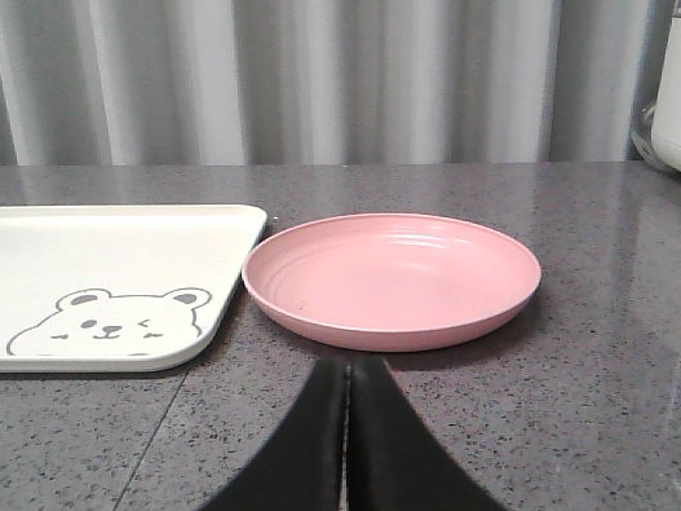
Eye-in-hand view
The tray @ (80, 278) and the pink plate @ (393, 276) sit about 22.6 cm from each other.
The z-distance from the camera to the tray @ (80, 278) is 47.1 cm.
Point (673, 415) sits 31.2 cm from the camera.
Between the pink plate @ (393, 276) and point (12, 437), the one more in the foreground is point (12, 437).
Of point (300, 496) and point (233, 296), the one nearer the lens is point (300, 496).
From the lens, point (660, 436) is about 29.9 cm away.
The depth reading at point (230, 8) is 73.0 cm.
